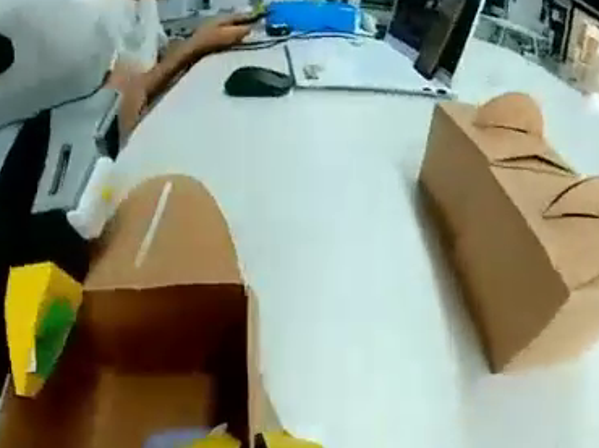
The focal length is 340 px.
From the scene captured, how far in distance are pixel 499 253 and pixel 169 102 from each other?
469mm

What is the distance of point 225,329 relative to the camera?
131 millimetres

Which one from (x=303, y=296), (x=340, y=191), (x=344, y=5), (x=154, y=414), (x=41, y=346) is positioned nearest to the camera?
(x=41, y=346)

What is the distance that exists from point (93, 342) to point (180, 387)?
0.162ft

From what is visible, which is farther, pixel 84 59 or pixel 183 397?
pixel 183 397

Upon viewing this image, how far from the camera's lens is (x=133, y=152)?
1.166ft

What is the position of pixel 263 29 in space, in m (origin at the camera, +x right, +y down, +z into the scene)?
(-0.086, -0.576, 0.885)

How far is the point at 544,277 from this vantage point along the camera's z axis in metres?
0.132

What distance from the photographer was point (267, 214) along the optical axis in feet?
0.886

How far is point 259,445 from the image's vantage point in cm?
8.6

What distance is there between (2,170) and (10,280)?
0.211 feet

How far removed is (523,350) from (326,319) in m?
0.120

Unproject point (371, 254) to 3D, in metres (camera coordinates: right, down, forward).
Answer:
(0.052, 0.021, 0.239)

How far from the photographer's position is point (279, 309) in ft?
0.670

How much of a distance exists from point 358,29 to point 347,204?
871 millimetres

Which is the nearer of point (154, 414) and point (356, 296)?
point (154, 414)

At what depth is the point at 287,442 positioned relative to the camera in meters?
0.085

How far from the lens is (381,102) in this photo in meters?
0.455

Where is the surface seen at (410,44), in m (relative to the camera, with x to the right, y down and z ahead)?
(0.228, -0.361, 0.588)

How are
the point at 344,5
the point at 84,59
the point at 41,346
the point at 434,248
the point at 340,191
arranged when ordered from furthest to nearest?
the point at 344,5 > the point at 340,191 > the point at 434,248 > the point at 84,59 > the point at 41,346

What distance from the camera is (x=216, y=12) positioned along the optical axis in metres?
1.803

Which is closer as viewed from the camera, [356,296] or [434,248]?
[356,296]

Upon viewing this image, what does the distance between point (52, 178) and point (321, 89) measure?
43.5 centimetres
